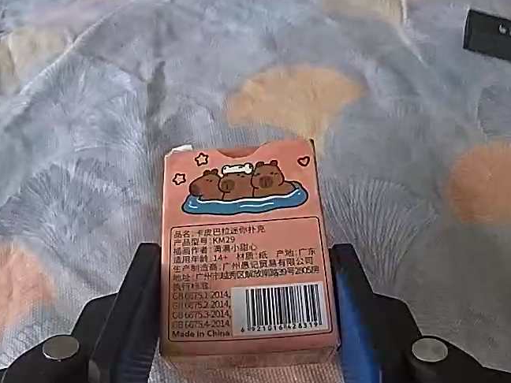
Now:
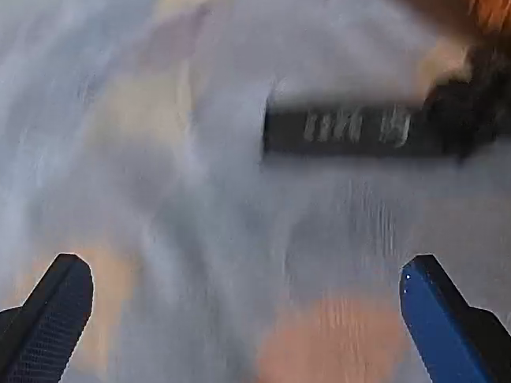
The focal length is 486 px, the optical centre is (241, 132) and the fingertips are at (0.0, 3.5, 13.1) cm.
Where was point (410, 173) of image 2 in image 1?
out of view
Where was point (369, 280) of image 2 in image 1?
out of view
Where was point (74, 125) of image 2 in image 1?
out of view
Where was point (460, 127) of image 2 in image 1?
out of view
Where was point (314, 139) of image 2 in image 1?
[506, 33]
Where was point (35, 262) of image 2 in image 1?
[268, 73]
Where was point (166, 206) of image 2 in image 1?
[387, 56]
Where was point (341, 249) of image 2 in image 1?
out of view
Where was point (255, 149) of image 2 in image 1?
[457, 39]
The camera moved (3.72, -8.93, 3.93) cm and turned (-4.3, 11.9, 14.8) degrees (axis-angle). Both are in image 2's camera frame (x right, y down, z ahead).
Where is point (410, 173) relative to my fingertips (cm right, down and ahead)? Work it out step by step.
In image 1: out of view, so can't triangulate
Estimated depth ≈ 18.1 cm
Right of the camera ≈ 6.6 cm
Down from the camera ≈ 1.6 cm
From the fingertips = (right, down, depth) - fingertips = (6.6, 1.6, 18.1) - (0.0, 3.5, 13.1) = (6.6, -1.9, 5.0) cm
Is that point where the fingertips would close? no
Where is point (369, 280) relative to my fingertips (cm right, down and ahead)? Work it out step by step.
In image 1: out of view, so can't triangulate
Estimated depth ≈ 15.6 cm
Right of the camera ≈ 4.4 cm
Down from the camera ≈ 5.1 cm
From the fingertips = (right, down, depth) - fingertips = (4.4, 5.1, 15.6) - (0.0, 3.5, 13.1) = (4.4, 1.6, 2.5) cm
Is that point where the fingertips would close? no
